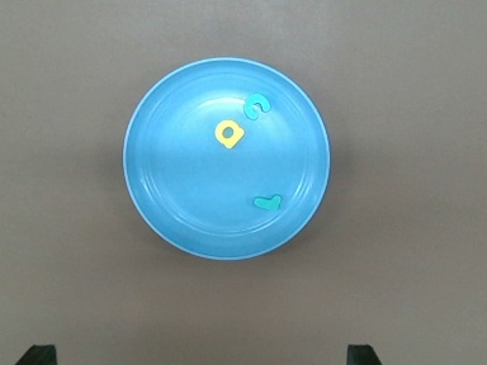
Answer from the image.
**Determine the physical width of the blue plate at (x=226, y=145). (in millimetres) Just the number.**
197

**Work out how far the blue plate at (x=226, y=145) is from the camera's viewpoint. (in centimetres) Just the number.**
48.4

